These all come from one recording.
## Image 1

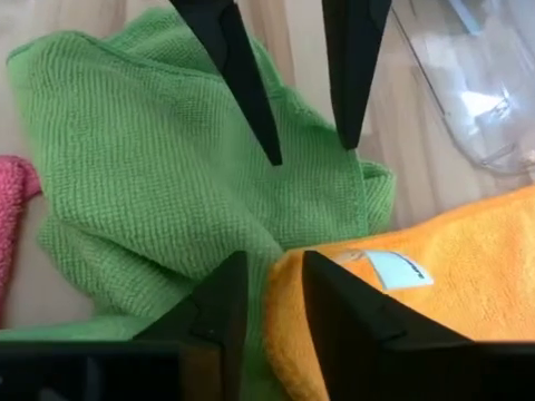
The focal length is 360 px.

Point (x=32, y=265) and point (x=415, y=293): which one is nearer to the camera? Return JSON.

{"result": "point (x=32, y=265)"}

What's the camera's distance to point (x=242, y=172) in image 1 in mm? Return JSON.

{"result_mm": 157}

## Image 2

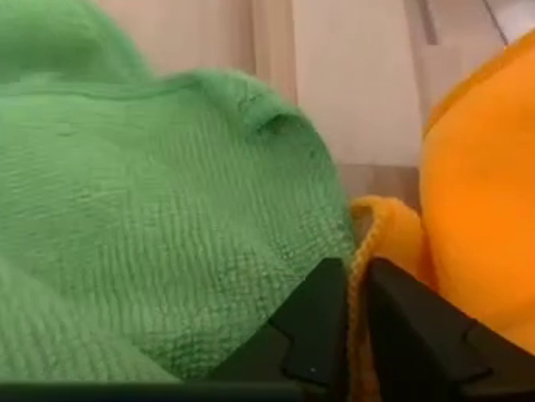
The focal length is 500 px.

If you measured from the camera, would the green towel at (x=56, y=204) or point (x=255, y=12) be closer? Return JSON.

{"result": "green towel at (x=56, y=204)"}

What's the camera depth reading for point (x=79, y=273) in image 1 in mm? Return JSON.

{"result_mm": 121}

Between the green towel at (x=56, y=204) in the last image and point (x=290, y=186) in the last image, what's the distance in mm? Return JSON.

{"result_mm": 57}

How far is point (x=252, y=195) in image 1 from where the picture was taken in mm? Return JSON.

{"result_mm": 153}

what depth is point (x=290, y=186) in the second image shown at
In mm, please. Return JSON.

{"result_mm": 131}

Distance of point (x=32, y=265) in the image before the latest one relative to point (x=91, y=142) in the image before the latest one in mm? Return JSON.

{"result_mm": 60}

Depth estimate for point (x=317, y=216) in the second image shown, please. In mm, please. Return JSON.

{"result_mm": 125}

